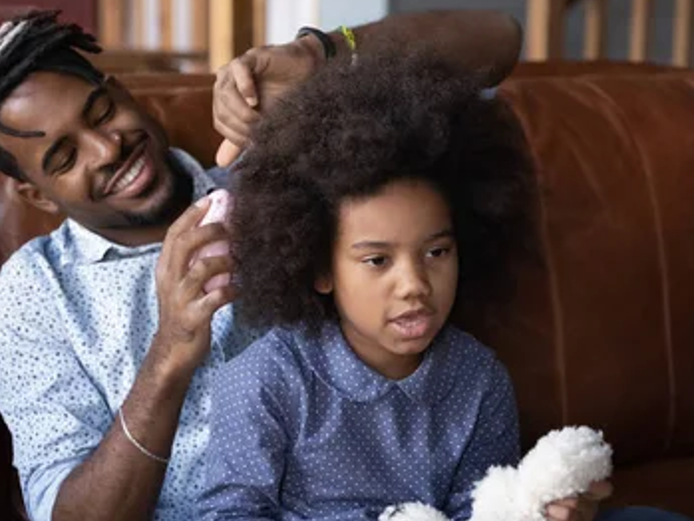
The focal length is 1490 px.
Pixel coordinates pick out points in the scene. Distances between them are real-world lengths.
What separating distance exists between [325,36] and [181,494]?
0.58 m

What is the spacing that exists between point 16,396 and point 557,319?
837mm

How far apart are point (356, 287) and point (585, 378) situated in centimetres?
76

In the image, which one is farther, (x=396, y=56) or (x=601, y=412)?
(x=601, y=412)

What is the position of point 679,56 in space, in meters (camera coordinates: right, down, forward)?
(1.02, -0.63, 4.64)

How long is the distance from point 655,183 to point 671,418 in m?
0.35

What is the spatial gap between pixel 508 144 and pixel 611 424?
0.68 meters

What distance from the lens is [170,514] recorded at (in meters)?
1.64

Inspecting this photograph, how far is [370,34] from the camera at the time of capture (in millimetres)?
1908

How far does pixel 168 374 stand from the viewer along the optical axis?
4.91 feet

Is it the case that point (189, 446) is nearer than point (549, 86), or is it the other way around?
point (189, 446)

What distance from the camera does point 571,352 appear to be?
216 centimetres

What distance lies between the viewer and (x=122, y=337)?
167 centimetres

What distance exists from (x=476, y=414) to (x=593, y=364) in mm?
618

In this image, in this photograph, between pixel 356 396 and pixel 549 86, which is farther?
pixel 549 86

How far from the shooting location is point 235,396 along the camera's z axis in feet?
5.02

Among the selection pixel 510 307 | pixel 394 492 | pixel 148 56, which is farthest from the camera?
pixel 148 56

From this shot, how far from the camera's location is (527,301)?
213 cm

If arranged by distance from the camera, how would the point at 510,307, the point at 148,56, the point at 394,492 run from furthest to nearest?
the point at 148,56
the point at 510,307
the point at 394,492

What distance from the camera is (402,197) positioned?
59.0 inches

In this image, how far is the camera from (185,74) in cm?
219

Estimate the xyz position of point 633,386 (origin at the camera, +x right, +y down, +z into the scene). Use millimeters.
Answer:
(423, 186, 2208)

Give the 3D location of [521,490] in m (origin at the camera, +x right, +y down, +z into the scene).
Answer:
(0.16, 0.22, 1.40)
